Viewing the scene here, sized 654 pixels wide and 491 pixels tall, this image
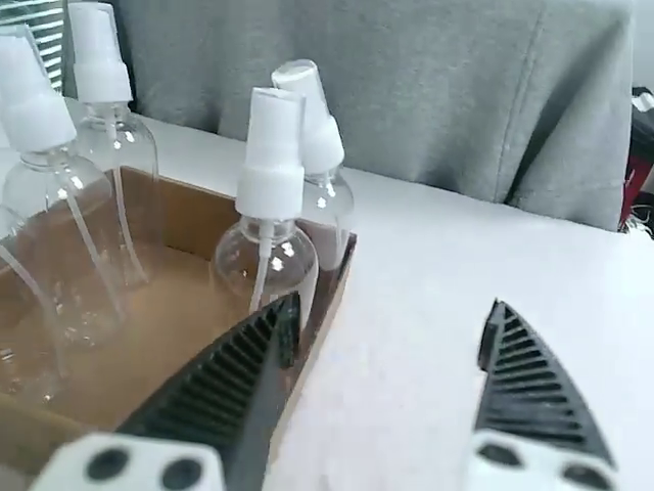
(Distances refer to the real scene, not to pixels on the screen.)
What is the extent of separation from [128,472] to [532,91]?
16.79 inches

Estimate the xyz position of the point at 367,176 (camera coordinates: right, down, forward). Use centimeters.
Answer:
(3.4, -7.4, 49.3)

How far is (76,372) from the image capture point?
0.842 feet

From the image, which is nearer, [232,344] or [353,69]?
[232,344]

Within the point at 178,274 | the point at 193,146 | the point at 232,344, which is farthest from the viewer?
the point at 193,146

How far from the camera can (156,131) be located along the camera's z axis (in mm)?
508

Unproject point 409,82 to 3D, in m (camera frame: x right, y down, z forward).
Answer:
(0.066, -0.147, 0.416)

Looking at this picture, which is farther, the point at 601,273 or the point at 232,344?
the point at 601,273

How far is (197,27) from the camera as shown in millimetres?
438

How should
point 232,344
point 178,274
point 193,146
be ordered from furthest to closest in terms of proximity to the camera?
1. point 193,146
2. point 178,274
3. point 232,344

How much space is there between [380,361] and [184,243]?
166mm

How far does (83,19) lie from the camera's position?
7.99 inches

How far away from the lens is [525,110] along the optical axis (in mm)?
416

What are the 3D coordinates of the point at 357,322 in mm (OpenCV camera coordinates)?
(15, 54, 322)

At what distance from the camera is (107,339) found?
0.278m

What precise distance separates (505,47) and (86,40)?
319mm

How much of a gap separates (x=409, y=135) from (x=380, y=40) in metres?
0.093

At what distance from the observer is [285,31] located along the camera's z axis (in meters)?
0.416

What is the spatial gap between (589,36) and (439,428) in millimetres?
332

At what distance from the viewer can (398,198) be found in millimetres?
470

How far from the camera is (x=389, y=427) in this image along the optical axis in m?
0.260

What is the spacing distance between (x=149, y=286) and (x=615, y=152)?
16.73 inches

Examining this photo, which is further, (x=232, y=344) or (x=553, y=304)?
(x=553, y=304)
